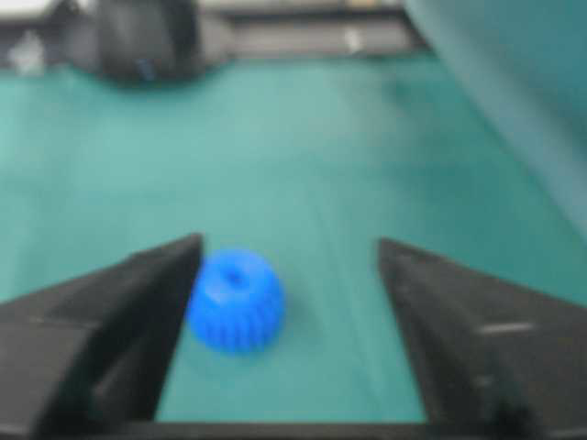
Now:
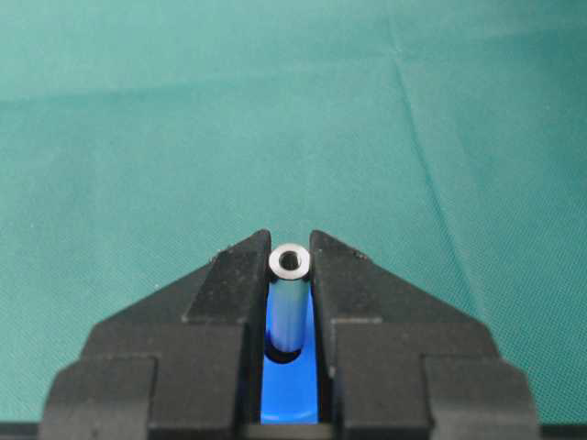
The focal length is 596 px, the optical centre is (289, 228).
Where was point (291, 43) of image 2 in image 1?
[248, 164]
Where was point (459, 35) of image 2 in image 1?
[346, 163]
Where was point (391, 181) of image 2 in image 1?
[303, 230]
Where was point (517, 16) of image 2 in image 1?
[381, 155]
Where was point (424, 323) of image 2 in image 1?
on the gripper
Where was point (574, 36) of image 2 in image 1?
[413, 165]
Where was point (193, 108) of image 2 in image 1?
[189, 194]
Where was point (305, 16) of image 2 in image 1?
[258, 152]
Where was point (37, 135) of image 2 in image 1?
[96, 204]
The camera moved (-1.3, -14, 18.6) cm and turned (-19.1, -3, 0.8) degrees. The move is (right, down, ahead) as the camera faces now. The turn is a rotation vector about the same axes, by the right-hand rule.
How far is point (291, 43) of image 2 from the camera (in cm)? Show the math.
Same point in image 1: (248, 164)
Lens distortion: small
Corrected for the turn = (248, 164) rotated by (19.1, 3, -0.8) degrees = (275, -52)
Shift in y = -52 - 43 = -95 px
Pixels from centre = -52 - 228 = -280 px
Depth = (focal length × move down - pixels from centre × move ahead) / shift = (596 × (-14) - (-280) × 18.6) / (-95) = (-8344 - (-5208)) / (-95) = -3136 / (-95) = 33.0 cm
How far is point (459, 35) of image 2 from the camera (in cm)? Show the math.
Same point in image 1: (346, 163)
Lens distortion: small
Corrected for the turn = (346, 163) rotated by (19.1, 3, -0.8) degrees = (383, -56)
Shift in y = -56 - 35 = -91 px
Pixels from centre = -56 - 228 = -284 px
Depth = (focal length × move down - pixels from centre × move ahead) / shift = (596 × (-14) - (-284) × 18.6) / (-91) = (-8344 - (-5282.4)) / (-91) = -3061.6 / (-91) = 33.6 cm
